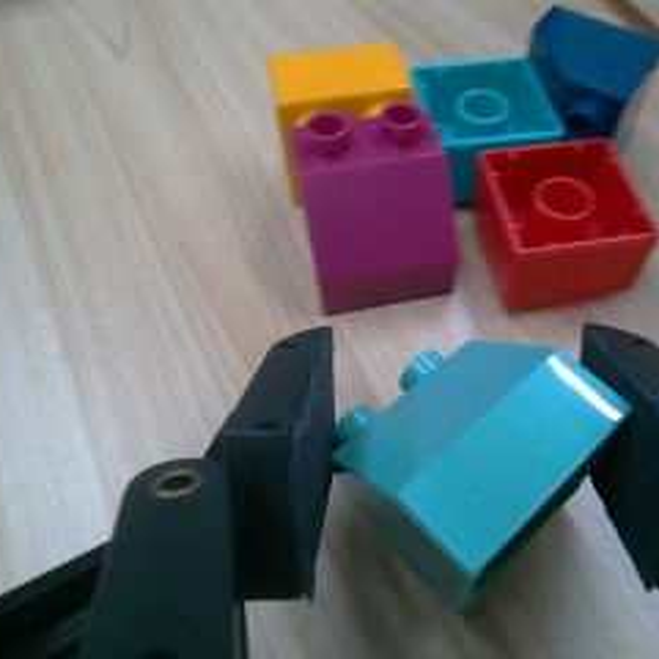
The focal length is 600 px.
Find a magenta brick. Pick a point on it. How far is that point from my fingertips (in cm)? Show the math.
Where the fingertips would meet: pixel (455, 364), depth: about 11.2 cm
Magenta brick: pixel (372, 160), depth: about 12.5 cm
Forward = object depth - fingertip depth = 12.5 - 11.2 = 1.3 cm
Right of the fingertips: about -1.6 cm
Down from the fingertips: about -4.2 cm
Straight-line distance = sqrt(forward^2 + right^2 + down^2) = sqrt(1.3^2 + (-1.6)^2 + (-4.2)^2) = 4.7 cm
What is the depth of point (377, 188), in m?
0.125
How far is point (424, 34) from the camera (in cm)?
20.2
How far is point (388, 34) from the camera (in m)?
0.202
